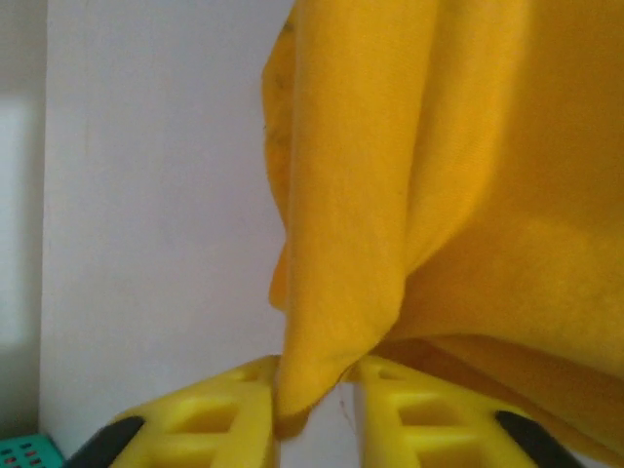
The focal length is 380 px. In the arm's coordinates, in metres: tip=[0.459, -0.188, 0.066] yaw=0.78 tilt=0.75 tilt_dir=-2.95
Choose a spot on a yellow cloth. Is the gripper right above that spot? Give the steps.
Yellow cloth: at (445, 148)
Going straight down, the gripper lands at: (397, 332)
Gap right in the image ≈ 0.023 m
Gap up in the image ≈ 0.055 m
Image right, in the arm's axes = (cos(yaw), sin(yaw)) = (cos(0.78), sin(0.78)) = (0.711, 0.703)
Image up, in the arm's axes = (-sin(yaw), cos(yaw)) = (-0.703, 0.711)
Move = gap right × image right + gap up × image up = 0.023 × (0.711, 0.703) + 0.055 × (-0.703, 0.711) = (-0.022, 0.055) m
Target = tip + move = (0.459, -0.188) + (-0.022, 0.055) = (0.437, -0.133) m
Length of the move = √((-0.022)² + 0.055²) = 0.059 m
Lined up (within 0.02 m)? 0.059 ≥ 0.02, so no
